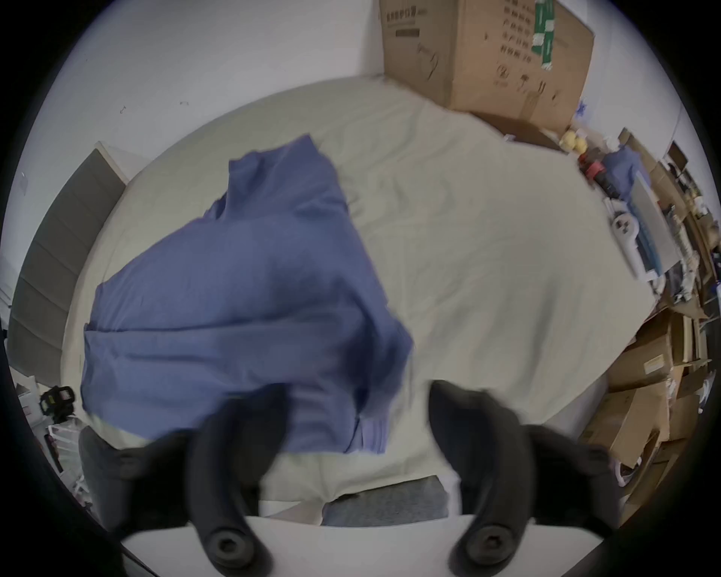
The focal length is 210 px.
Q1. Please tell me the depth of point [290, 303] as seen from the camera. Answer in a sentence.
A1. It's about 211 mm away.

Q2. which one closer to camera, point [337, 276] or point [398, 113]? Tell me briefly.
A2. Closer: point [337, 276]

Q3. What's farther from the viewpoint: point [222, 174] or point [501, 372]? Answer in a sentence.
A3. That's point [222, 174].

